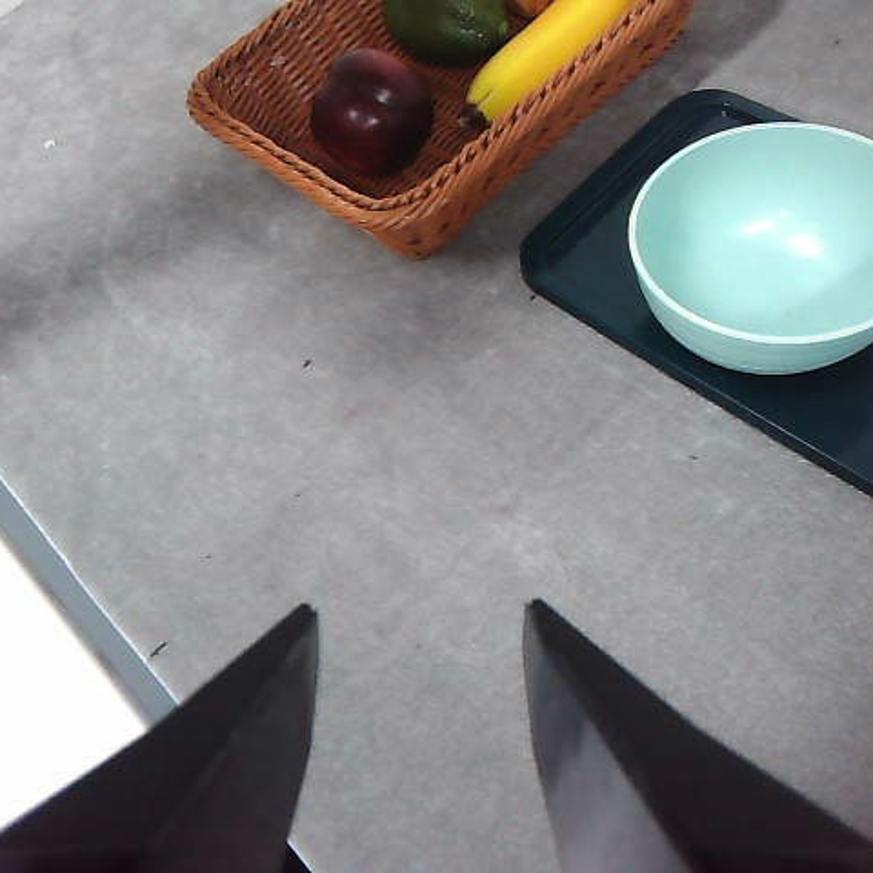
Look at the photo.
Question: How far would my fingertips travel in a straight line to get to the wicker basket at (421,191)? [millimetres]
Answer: The fingertips are 295 mm from the wicker basket at (421,191).

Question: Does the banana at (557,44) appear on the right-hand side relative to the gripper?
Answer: yep

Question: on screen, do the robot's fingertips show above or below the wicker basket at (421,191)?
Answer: The robot's fingertips appear below the wicker basket at (421,191) in the image.

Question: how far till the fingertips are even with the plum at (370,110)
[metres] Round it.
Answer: Roughly 0.36 m ahead of the tips.

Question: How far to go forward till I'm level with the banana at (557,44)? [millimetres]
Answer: 369 mm from the fingertips.

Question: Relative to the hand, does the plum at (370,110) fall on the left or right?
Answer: Left, judging by the image.

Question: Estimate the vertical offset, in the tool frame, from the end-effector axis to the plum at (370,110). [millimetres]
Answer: The gripper's vertical error to the plum at (370,110), expressed in its own frame, is 75 mm up.

